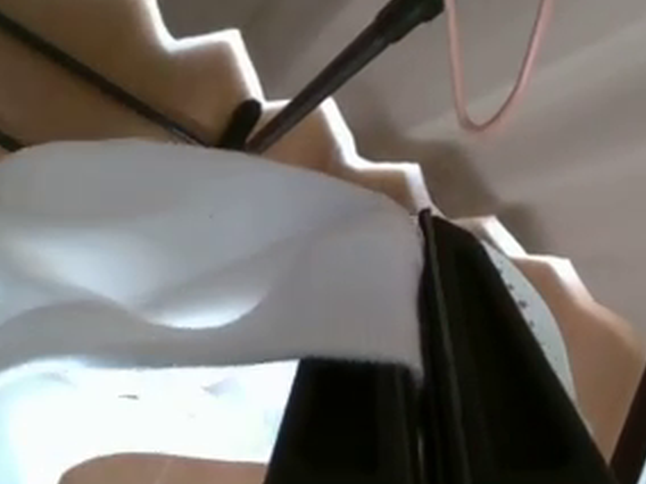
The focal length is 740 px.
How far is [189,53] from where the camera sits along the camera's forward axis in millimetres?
1301

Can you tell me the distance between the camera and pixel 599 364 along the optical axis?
5.030ft

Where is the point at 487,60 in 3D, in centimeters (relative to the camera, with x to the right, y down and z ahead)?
(21.6, -23.6, 95.8)

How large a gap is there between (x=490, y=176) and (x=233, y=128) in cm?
44.7

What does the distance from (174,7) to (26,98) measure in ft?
0.92

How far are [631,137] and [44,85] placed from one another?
89.2 centimetres

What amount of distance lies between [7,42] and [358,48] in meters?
0.82

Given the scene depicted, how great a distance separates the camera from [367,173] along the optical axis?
139.3cm

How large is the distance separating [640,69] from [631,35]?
0.05 m

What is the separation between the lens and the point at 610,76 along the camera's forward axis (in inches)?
33.58

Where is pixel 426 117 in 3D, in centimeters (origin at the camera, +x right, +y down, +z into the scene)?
(16.3, -19.3, 114.7)

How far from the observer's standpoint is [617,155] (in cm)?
98.8

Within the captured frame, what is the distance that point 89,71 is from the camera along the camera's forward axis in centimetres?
122.6

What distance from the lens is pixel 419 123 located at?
117.9 cm

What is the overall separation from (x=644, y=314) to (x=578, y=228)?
0.33 meters

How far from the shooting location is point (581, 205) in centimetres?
116.4

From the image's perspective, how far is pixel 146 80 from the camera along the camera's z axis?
4.153 ft

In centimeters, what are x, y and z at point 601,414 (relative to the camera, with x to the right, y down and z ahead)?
(59.6, 36.8, 152.8)
